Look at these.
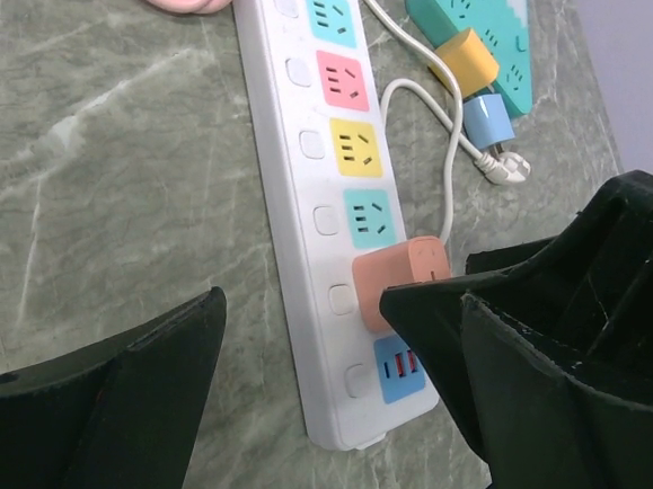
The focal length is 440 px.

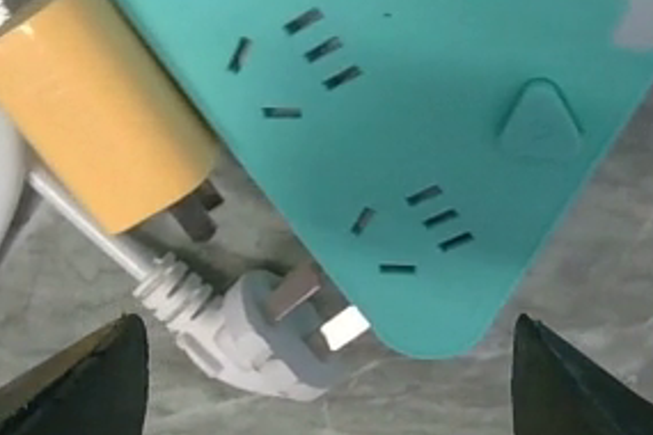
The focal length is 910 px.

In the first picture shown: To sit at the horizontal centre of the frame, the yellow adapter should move left.
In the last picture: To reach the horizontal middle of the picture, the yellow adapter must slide right.
